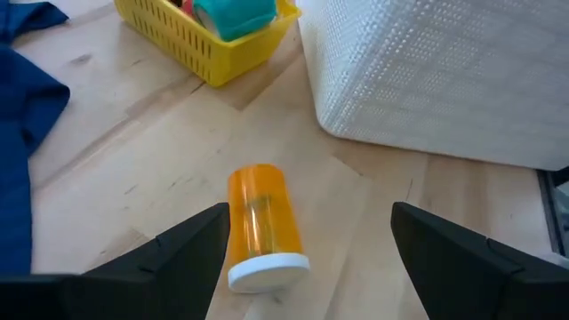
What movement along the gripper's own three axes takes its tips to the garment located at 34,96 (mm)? Left 179 mm / up 32 mm / forward 96 mm.
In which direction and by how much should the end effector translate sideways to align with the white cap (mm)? Left 20 mm.
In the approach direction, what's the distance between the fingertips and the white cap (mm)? 20 mm.
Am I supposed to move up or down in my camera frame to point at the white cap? Down.
